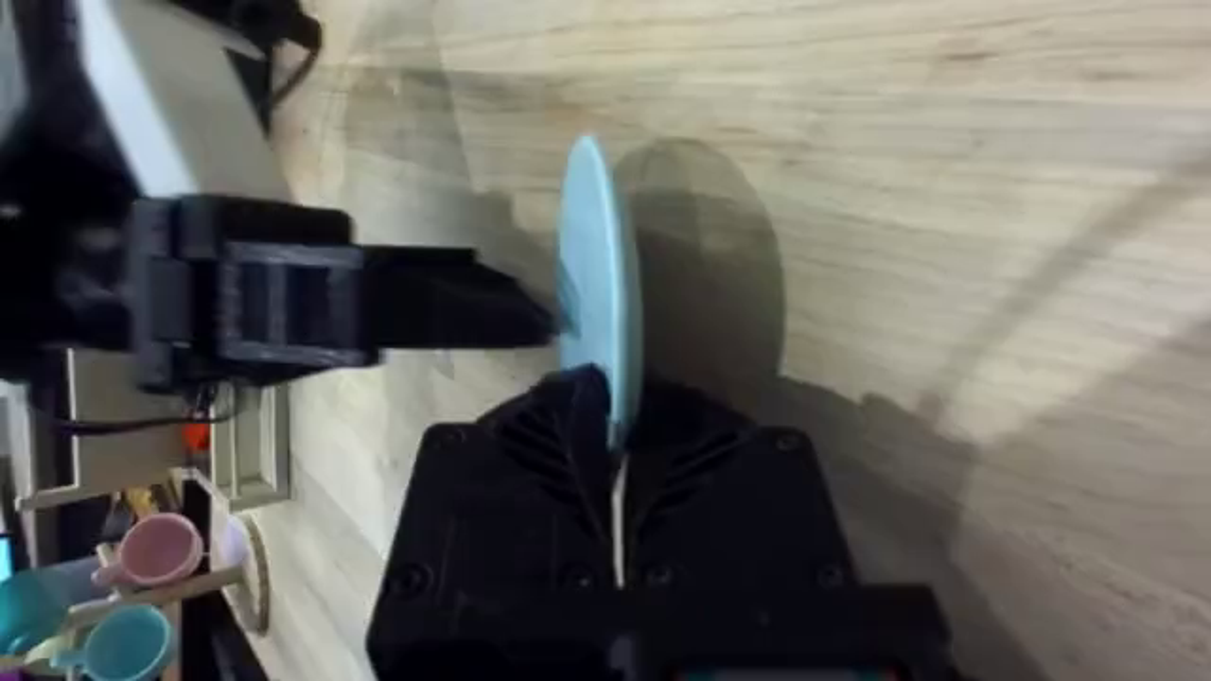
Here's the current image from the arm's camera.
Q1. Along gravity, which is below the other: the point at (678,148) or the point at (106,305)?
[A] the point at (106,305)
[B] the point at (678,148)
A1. [B] the point at (678,148)

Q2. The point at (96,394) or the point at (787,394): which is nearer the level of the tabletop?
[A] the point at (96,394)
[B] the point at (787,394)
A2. [B] the point at (787,394)

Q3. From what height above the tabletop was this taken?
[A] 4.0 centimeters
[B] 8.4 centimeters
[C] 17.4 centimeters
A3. [C] 17.4 centimeters

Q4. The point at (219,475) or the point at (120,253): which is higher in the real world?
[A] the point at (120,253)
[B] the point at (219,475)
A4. [A] the point at (120,253)

